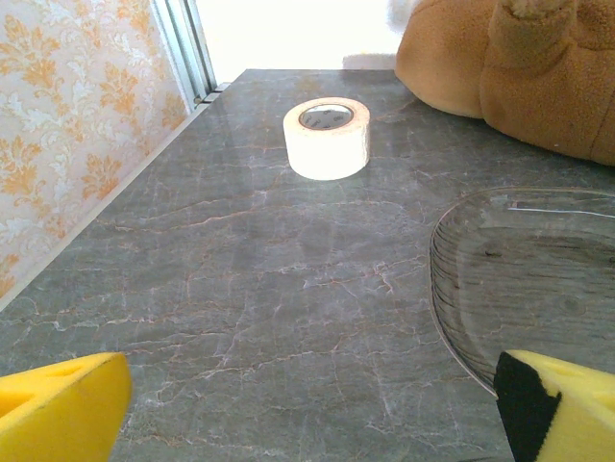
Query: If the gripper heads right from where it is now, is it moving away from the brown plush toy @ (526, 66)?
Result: no
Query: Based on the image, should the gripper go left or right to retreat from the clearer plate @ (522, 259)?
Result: left
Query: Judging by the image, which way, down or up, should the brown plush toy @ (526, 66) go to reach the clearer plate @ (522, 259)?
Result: down
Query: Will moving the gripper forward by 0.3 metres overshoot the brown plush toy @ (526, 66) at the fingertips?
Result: yes
